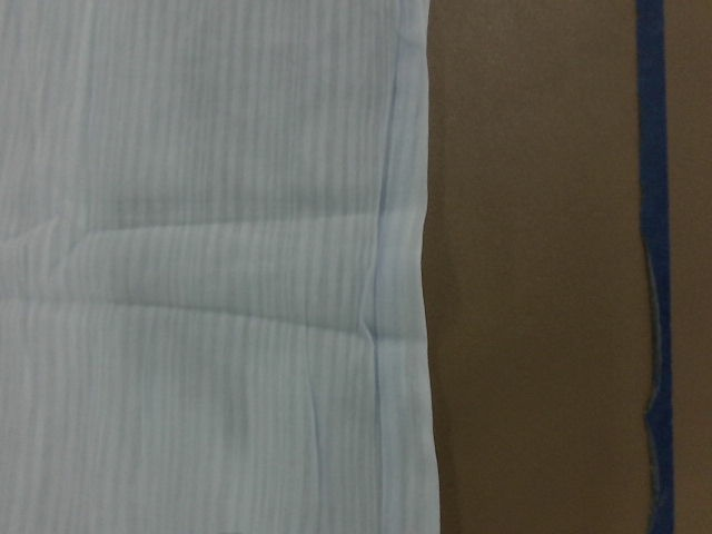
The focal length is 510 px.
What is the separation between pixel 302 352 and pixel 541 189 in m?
0.103

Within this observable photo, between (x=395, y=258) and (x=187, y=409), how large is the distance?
0.305ft

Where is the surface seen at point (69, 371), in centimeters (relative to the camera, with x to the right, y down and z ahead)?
(-10.6, 3.9, 19.0)

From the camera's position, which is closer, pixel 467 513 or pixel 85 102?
pixel 467 513

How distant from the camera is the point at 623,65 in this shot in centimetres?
18.4

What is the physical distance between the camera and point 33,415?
0.190m

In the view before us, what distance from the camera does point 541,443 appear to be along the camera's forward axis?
17.6 cm

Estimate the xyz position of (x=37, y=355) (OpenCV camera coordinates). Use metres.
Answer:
(-0.119, 0.034, 0.191)

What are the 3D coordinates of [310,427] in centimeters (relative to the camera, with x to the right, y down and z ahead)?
(-1.6, 5.8, 18.2)

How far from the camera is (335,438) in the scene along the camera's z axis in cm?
18.2

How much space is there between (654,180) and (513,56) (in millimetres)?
67

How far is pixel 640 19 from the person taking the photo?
0.184 m

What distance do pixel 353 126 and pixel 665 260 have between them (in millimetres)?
120

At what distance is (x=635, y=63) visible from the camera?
0.601 feet

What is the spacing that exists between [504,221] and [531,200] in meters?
0.012

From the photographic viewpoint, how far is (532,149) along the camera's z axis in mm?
184

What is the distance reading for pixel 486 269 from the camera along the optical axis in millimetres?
182

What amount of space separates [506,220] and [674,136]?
0.066 metres

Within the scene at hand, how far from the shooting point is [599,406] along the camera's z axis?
0.577 feet
